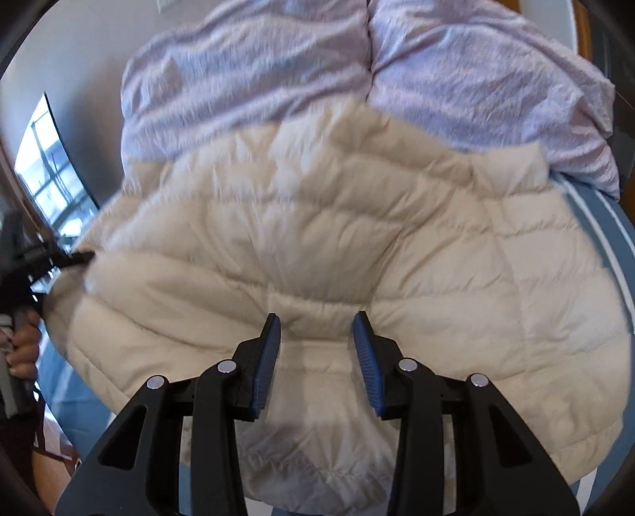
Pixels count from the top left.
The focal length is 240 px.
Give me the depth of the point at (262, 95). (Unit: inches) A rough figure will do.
Around 14 inches.
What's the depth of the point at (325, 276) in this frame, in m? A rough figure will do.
About 0.14 metres from the camera.
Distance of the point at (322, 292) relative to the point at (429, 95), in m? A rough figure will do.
roughly 0.36 metres
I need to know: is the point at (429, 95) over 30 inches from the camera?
no
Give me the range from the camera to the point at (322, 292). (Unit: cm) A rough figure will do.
It's roughly 14 centimetres from the lens.
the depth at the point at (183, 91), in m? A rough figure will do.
It's roughly 0.37 metres from the lens.
